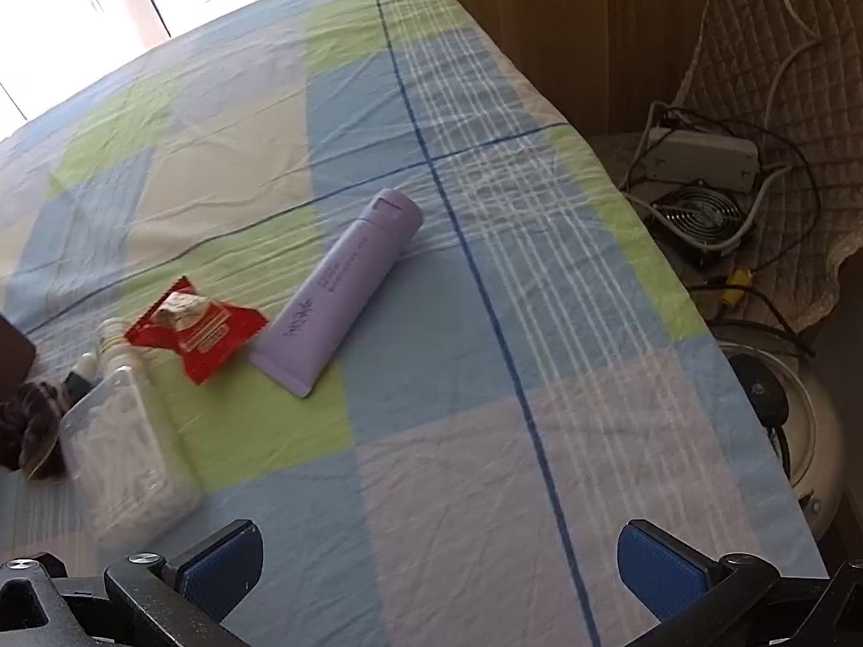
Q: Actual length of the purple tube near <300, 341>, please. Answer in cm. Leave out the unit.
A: 11.4
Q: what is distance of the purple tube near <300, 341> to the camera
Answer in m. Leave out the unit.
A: 0.270
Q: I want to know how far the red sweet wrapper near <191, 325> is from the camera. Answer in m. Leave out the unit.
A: 0.270
